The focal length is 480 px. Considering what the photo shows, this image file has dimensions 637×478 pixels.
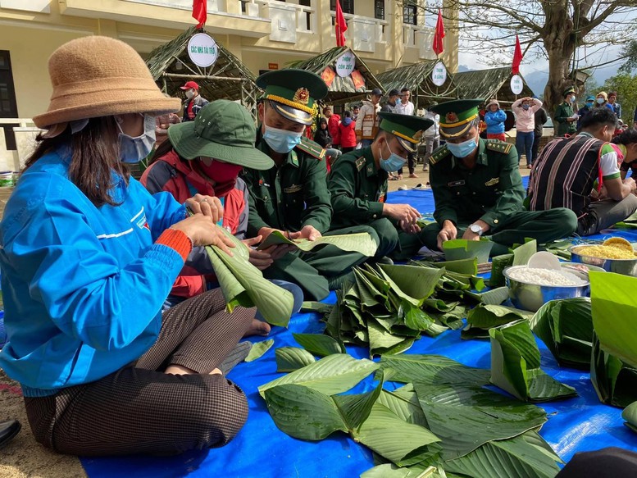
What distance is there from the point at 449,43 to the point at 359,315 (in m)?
19.3

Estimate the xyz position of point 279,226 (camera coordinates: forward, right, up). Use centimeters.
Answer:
(314, -26, 8)

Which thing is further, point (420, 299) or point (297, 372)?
point (420, 299)

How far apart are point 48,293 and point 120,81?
58cm

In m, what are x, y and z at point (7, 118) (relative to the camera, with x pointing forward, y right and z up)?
(10.73, -6.89, 2.67)

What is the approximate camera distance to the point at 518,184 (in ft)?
11.7

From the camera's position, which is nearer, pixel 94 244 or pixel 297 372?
pixel 94 244

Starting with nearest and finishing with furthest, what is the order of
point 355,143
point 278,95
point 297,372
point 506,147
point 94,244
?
point 94,244 < point 297,372 < point 278,95 < point 506,147 < point 355,143

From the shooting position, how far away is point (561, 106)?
1068 centimetres

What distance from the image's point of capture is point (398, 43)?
17375mm

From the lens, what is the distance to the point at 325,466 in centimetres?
136

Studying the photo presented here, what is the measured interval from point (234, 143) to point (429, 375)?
50.2 inches

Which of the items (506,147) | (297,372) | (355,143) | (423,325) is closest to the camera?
(297,372)

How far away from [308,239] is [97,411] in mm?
1413

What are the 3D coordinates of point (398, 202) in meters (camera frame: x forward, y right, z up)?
(6.48, 1.07, 0.49)

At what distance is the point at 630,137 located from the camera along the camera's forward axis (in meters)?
4.66

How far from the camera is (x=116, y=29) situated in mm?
11922

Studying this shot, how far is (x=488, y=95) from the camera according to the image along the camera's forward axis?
14148mm

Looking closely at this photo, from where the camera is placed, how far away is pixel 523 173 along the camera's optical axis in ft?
31.9

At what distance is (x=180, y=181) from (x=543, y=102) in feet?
48.3

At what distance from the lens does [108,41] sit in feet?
4.30

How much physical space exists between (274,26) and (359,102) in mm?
3647
